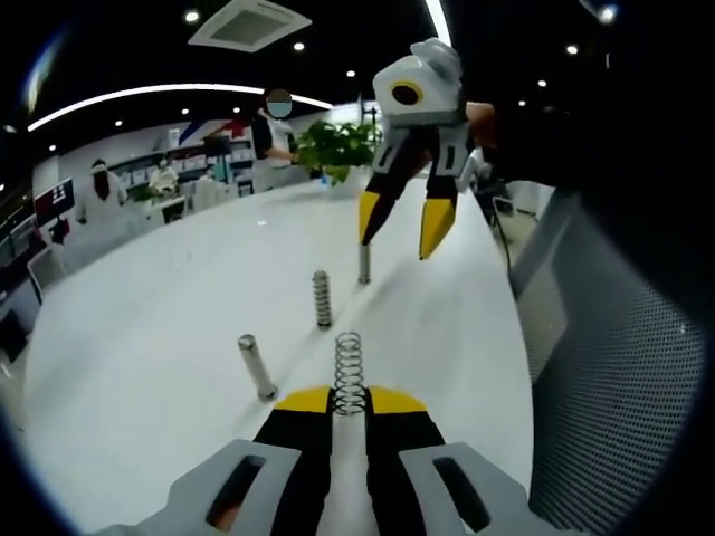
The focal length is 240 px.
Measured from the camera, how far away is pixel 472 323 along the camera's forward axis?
0.22m

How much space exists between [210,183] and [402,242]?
2.86m

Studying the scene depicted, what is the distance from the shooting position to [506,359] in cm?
17.5

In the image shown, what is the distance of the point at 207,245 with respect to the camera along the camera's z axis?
0.49m

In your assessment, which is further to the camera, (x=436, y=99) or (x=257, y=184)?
(x=257, y=184)

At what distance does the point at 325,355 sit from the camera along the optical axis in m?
0.20

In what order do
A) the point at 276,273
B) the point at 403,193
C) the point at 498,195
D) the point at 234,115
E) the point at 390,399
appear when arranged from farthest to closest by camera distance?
the point at 234,115
the point at 498,195
the point at 403,193
the point at 276,273
the point at 390,399

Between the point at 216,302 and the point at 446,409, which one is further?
the point at 216,302

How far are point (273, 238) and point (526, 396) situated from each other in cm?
50.9

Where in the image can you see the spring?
(348, 374)

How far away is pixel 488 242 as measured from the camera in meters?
0.44

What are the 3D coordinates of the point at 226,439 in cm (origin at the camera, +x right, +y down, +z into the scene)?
(-8.8, 11.3, 11.8)

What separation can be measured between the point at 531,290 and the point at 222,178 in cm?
443.6

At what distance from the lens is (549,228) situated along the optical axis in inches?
9.60

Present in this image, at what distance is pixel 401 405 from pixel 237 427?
0.411 ft

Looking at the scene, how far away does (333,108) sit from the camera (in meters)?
4.59

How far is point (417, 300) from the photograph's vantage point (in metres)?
0.27

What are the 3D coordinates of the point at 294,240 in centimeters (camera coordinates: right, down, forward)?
(-11.9, -7.3, 46.3)
